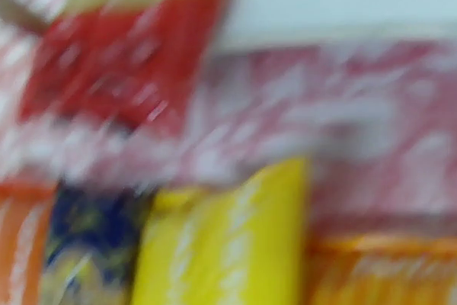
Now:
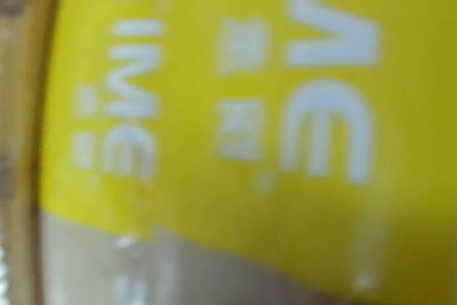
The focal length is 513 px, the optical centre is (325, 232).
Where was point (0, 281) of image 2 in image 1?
out of view
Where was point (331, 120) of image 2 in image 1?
out of view
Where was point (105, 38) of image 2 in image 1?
out of view
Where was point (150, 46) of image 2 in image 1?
out of view
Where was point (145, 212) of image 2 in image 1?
out of view
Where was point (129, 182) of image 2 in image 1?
out of view
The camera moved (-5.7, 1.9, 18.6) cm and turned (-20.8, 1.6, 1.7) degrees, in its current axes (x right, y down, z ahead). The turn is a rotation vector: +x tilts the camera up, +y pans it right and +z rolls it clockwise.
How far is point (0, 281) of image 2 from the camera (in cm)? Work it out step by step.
Match in image 1: out of view, so can't triangulate
Depth ~ 14.1 cm
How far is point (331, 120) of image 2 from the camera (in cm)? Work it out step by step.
Match in image 1: out of view, so can't triangulate
Depth ~ 6.4 cm
